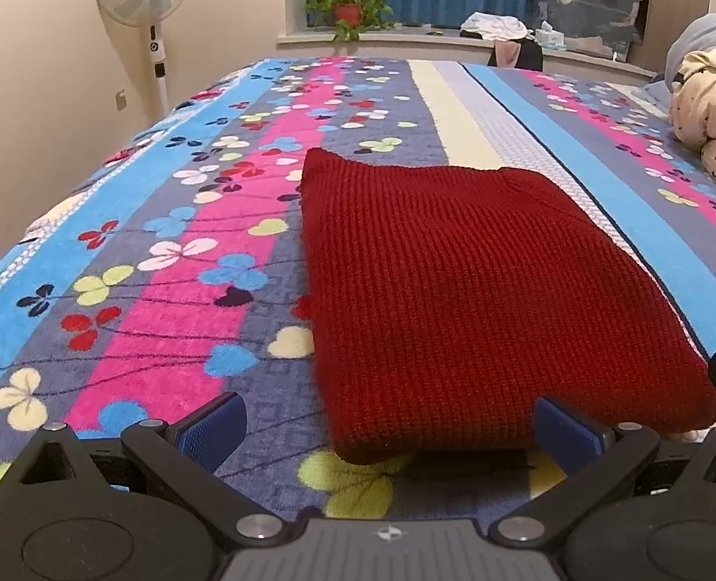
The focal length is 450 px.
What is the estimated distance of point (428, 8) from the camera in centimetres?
225.8

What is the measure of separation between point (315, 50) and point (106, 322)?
1.953 metres

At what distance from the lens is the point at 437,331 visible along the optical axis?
0.797 feet

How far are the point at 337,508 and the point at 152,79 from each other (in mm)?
2218

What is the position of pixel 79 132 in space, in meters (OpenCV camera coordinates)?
(-1.194, -0.658, 1.533)

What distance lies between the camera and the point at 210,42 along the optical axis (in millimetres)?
1830

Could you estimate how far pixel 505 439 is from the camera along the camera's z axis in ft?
0.707

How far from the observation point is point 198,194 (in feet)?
1.839

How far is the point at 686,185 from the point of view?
677 mm

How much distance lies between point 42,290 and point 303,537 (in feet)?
1.534

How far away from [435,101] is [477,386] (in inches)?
35.78

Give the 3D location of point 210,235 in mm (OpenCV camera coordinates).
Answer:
(-163, -60, 472)

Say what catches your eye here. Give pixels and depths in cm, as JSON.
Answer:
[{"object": "floral striped blanket", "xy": [167, 249], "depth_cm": 44.9}, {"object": "folded red knit sweater", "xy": [466, 303], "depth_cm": 25.3}]

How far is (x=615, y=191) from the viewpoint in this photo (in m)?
0.590

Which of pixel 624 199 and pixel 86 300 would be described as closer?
pixel 86 300

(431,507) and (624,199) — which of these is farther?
(624,199)

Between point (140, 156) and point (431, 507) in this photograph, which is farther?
point (140, 156)

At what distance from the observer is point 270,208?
52.4 centimetres
